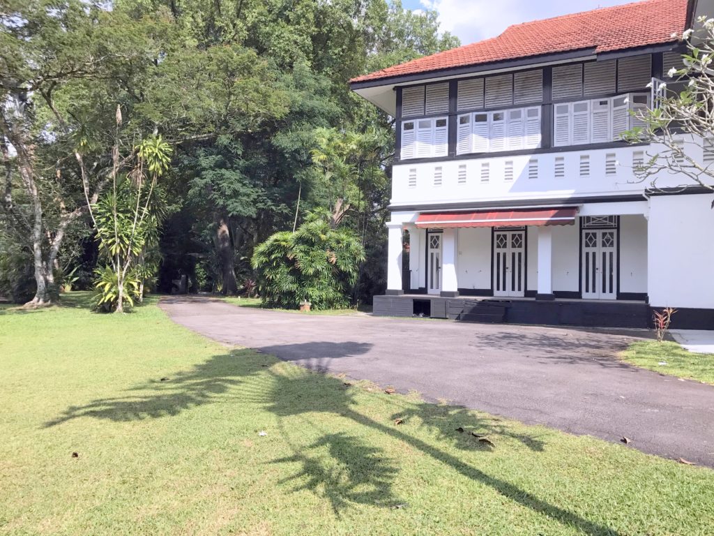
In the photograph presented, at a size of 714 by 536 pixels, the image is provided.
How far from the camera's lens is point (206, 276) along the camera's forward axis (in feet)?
105

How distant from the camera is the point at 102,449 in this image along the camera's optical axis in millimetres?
4137

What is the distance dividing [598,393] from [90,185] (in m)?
18.9

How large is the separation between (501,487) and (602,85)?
15262mm

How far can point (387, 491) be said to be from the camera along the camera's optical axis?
11.0 feet

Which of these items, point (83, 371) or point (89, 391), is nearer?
point (89, 391)

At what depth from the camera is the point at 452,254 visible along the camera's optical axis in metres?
17.0

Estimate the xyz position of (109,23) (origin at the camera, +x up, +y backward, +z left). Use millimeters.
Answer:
(7765, -16969, 7854)

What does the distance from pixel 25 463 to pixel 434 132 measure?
15.6 m

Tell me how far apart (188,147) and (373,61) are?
1064 centimetres

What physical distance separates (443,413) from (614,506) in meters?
2.09

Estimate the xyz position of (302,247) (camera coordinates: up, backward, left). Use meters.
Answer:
(0.71, -18.48, 1.89)

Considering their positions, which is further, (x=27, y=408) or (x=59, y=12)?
(x=59, y=12)

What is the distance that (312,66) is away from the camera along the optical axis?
27.6m

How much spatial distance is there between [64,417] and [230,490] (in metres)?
2.53

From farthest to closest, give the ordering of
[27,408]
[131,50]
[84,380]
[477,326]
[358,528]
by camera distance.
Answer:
1. [131,50]
2. [477,326]
3. [84,380]
4. [27,408]
5. [358,528]

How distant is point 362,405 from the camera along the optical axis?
5395 mm

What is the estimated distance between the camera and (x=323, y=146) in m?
21.9

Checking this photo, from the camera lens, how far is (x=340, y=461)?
12.6ft

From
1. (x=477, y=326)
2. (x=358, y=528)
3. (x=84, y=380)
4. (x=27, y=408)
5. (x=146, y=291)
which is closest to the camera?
(x=358, y=528)

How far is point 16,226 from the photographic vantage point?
734 inches

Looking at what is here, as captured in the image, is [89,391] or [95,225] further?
[95,225]

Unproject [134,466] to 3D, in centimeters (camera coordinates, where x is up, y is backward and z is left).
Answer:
(-141, -380, 158)
